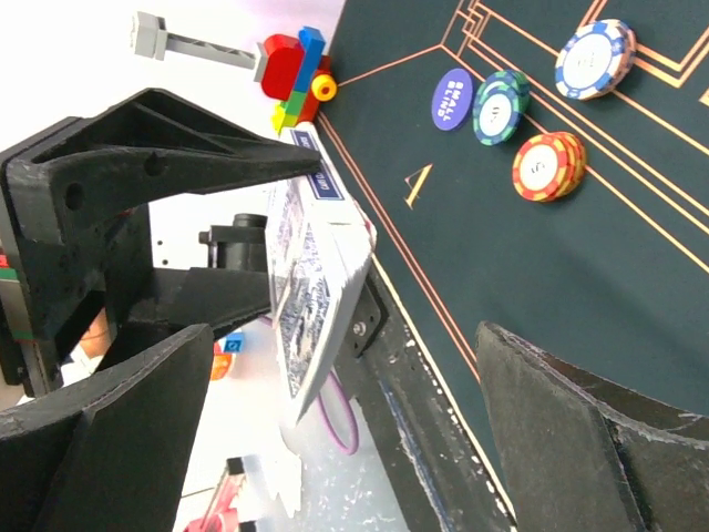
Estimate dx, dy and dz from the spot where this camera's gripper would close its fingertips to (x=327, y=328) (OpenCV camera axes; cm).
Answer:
(-0.4, -0.8, 0.4)

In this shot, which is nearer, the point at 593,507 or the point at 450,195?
the point at 593,507

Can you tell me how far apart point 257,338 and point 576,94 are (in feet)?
1.979

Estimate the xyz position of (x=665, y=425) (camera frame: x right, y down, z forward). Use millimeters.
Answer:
(47, 24, 72)

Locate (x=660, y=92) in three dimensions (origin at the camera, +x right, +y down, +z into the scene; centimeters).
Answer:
(15.6, -8.8, 24.6)

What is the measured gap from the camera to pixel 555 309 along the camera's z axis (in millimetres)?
296

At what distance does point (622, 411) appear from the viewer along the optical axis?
0.262ft

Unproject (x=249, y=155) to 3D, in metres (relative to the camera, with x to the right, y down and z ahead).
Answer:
(-0.044, -0.046, 0.200)

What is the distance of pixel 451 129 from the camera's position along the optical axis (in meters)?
0.382

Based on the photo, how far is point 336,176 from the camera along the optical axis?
20.8 centimetres

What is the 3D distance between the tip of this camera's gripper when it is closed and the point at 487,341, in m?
0.044

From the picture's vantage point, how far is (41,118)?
1.953ft

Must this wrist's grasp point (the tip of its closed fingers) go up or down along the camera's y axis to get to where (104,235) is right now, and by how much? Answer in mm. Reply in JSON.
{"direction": "up", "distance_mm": 40}

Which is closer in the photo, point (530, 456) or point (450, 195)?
point (530, 456)

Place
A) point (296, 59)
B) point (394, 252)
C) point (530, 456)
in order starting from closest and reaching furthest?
point (530, 456)
point (394, 252)
point (296, 59)

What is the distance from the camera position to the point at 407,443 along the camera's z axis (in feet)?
1.353

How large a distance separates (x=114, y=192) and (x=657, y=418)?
0.150m

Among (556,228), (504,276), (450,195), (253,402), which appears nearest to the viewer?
(556,228)

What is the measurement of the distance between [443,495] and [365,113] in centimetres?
37.0

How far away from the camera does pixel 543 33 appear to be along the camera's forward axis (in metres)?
0.312

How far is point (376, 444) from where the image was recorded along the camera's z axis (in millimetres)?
455

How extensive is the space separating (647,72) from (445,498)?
1.038ft

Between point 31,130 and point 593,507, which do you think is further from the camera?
point 31,130

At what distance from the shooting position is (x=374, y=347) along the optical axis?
0.470 metres

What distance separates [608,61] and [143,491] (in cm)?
28.2

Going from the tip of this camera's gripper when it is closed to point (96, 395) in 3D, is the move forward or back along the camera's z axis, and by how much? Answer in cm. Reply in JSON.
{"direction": "back", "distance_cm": 6.2}

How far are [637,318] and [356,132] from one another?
352mm
